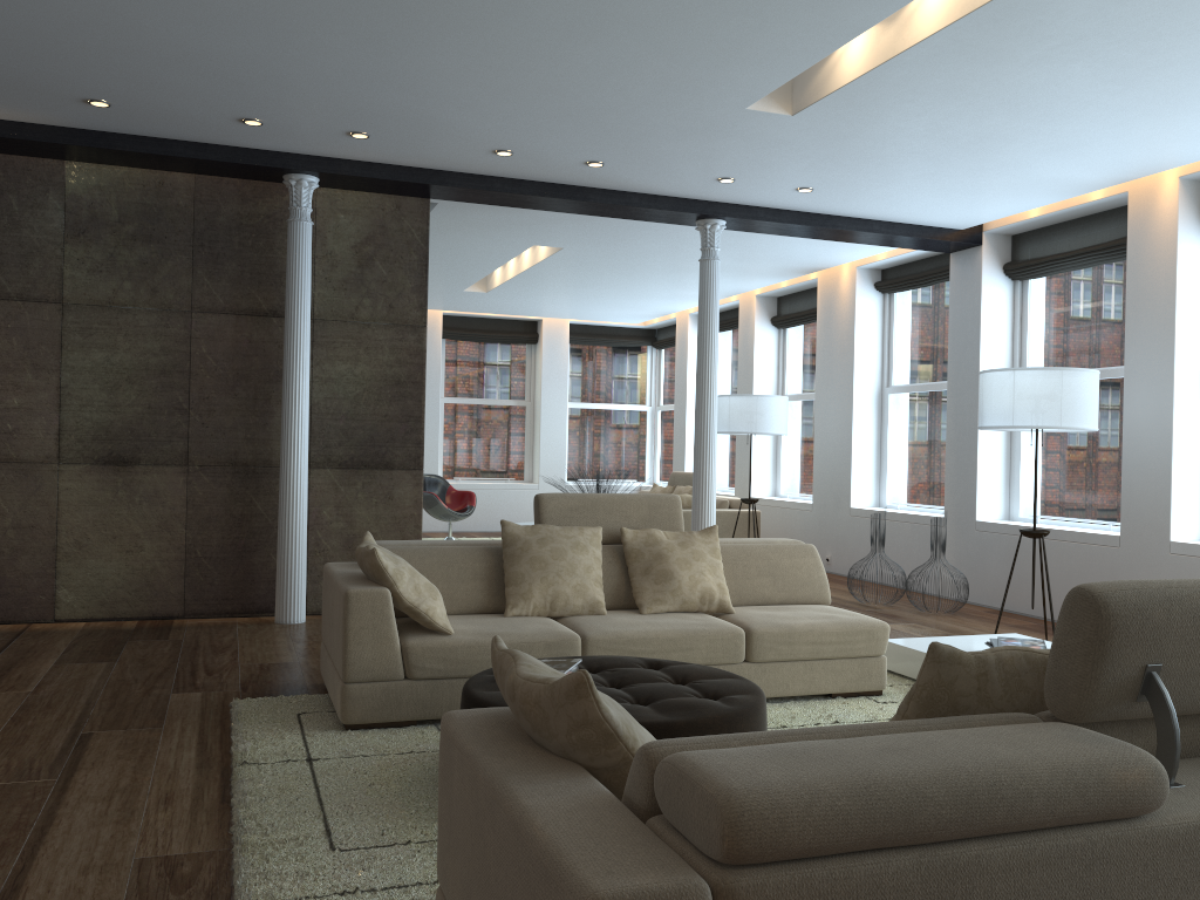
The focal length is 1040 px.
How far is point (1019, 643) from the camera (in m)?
5.122
